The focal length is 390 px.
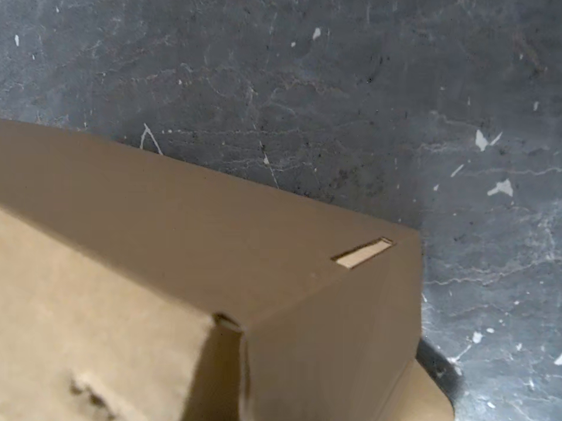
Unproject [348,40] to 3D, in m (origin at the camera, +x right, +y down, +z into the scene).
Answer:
(0.039, -0.092, 0.229)

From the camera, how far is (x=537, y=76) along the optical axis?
0.600 feet

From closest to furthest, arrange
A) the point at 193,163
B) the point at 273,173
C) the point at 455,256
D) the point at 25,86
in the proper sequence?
1. the point at 455,256
2. the point at 273,173
3. the point at 193,163
4. the point at 25,86

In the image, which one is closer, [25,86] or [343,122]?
[343,122]

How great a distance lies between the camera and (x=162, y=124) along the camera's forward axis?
0.308 m

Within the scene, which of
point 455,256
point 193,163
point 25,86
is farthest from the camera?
point 25,86

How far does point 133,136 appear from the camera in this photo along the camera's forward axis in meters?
0.325

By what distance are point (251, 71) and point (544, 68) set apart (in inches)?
6.53

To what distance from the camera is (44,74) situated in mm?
384

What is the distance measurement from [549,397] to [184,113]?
0.906ft

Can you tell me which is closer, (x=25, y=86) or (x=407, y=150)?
(x=407, y=150)

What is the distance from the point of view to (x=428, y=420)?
0.199 meters

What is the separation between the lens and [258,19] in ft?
0.853

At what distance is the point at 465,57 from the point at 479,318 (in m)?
0.125

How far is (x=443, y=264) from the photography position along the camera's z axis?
0.207 meters

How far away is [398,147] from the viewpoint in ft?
0.713

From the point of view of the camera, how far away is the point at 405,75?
0.214 m

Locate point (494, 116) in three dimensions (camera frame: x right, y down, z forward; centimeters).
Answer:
(10.5, -4.3, 19.3)

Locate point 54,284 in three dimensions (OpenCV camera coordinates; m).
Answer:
(-0.041, 0.013, 0.073)

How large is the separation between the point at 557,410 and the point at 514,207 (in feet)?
0.309

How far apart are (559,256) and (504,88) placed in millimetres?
79

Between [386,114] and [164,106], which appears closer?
[386,114]

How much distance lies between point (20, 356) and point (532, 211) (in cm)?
20.4
